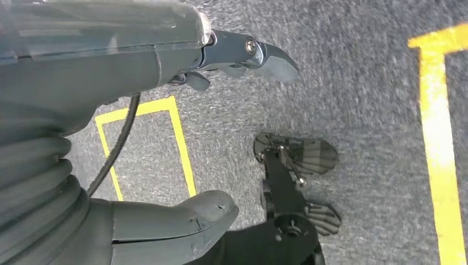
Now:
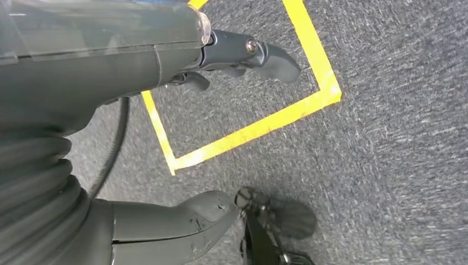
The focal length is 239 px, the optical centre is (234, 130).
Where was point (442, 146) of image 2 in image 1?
out of view
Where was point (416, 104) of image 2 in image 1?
out of view
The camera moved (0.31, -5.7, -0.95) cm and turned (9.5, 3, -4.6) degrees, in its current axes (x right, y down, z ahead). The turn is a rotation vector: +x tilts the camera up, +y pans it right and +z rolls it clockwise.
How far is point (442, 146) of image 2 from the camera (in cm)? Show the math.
Same point in image 1: out of view, so can't triangulate
Estimated depth ≈ 20.5 cm
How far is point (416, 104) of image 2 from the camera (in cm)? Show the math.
Same point in image 1: out of view, so can't triangulate
Estimated depth ≈ 21.5 cm
